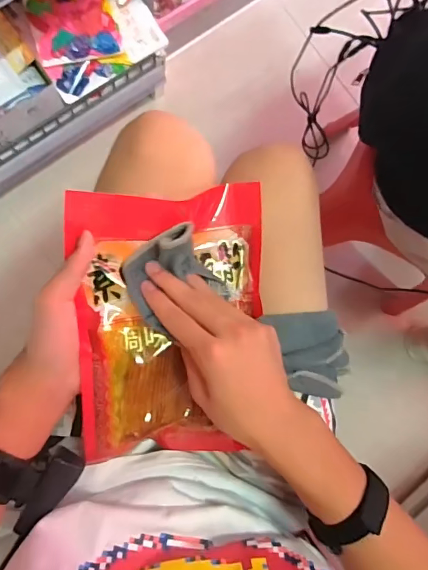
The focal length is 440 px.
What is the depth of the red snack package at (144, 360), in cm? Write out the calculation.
Endpoints: (161, 199), (161, 448)
True size ≈ 23.6 cm
Apparent size = 448 − 199 = 249 px
Depth = focal length × true size ÷ apparent size = 440 × 23.6 ÷ 249 = 41.7 cm
